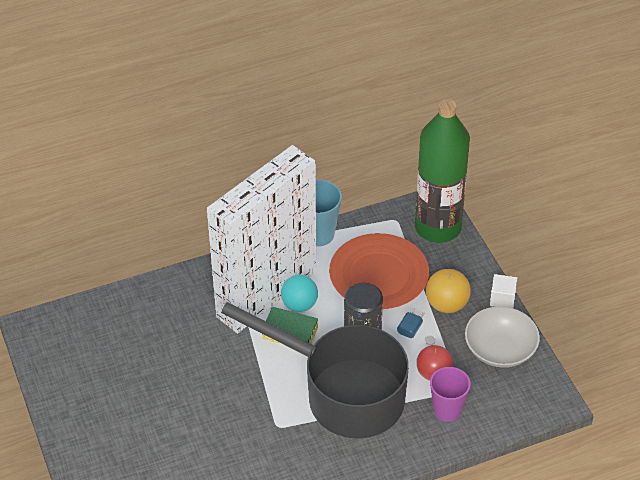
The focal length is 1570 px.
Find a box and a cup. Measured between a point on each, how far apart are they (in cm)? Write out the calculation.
Box: at (263, 234), depth ≈ 265.5 cm
Cup: at (449, 392), depth ≈ 266.3 cm
Gap across the image ≈ 41.5 cm
Depth gap = 266.3 - 265.5 = 0.8 cm
Distance = √(gap across the image² + depth gap²) = √(41.5² + 0.8²) = 41.5 cm
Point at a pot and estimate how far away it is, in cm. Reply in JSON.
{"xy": [346, 375], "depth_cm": 270.7}
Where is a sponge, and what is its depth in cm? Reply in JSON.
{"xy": [293, 324], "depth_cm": 275.2}
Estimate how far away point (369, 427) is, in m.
2.604
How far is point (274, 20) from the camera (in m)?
4.738
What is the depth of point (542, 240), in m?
4.147
